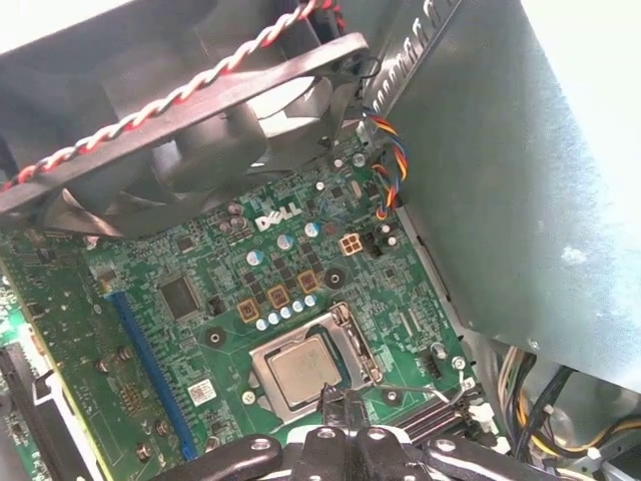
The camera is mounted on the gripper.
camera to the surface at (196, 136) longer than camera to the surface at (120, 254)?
nope
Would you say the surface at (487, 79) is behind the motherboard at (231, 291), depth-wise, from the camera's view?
nope
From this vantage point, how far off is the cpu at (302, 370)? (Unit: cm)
22 cm
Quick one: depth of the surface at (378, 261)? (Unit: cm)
23 cm
